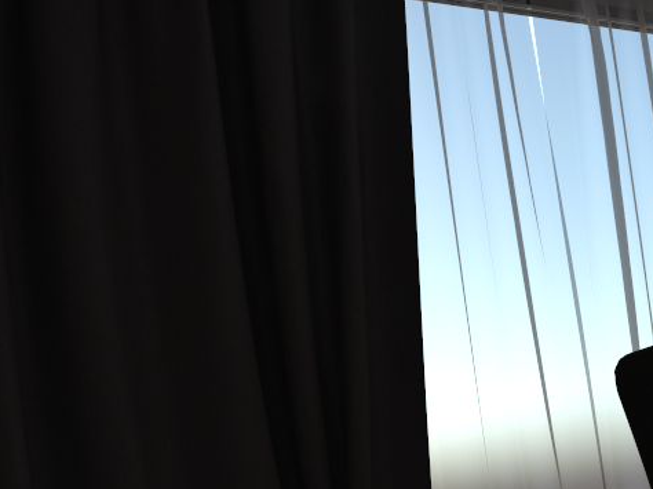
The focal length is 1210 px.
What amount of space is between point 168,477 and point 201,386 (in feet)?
0.72

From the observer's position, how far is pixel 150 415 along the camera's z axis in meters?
2.96

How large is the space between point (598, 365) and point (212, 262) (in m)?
1.31

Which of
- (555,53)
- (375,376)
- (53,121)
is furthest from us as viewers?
(555,53)

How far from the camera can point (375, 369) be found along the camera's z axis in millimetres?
3247

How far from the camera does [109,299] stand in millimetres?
2906

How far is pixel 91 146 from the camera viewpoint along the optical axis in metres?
2.98

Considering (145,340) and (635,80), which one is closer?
(145,340)

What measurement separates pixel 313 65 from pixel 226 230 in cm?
58

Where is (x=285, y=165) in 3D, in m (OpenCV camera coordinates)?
(-0.10, -0.20, 3.17)

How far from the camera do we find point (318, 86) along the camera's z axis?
11.0 feet

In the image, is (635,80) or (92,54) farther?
(635,80)

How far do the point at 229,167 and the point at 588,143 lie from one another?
1.27m

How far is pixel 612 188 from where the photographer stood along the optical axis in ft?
12.5

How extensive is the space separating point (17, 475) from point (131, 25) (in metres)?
1.15

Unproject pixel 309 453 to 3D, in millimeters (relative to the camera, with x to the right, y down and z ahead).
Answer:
(-40, 514, 3053)

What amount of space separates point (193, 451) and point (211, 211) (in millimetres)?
571

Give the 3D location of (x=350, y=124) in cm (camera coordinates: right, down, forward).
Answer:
(7, -32, 327)

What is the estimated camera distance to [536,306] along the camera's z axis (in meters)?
3.65

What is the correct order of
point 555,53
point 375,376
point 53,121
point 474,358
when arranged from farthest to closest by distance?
1. point 555,53
2. point 474,358
3. point 375,376
4. point 53,121

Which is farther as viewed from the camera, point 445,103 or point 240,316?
point 445,103

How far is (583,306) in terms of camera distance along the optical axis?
3.70 m

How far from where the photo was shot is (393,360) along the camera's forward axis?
3254 millimetres
